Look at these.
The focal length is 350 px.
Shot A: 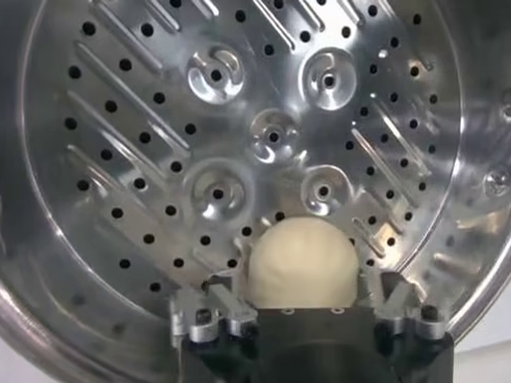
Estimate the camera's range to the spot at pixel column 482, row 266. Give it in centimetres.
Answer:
19.1 centimetres.
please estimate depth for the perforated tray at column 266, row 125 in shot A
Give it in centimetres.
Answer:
22.3 centimetres.
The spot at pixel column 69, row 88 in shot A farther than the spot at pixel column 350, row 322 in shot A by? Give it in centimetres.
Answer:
5.0 centimetres.
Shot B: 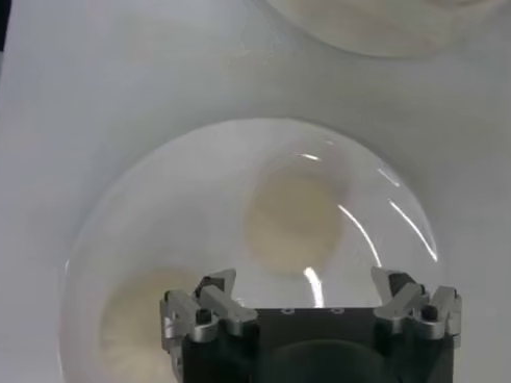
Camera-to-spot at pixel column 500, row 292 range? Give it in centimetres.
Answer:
28.8 centimetres.
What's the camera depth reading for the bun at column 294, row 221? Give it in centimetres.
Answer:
28.8 centimetres.
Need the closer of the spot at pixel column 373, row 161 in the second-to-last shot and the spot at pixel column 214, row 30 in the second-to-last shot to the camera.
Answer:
The spot at pixel column 214, row 30 in the second-to-last shot.
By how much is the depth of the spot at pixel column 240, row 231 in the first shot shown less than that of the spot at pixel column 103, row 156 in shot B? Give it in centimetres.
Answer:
4.8 centimetres.
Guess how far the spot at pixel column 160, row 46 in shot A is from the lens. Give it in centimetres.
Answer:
20.1 centimetres.
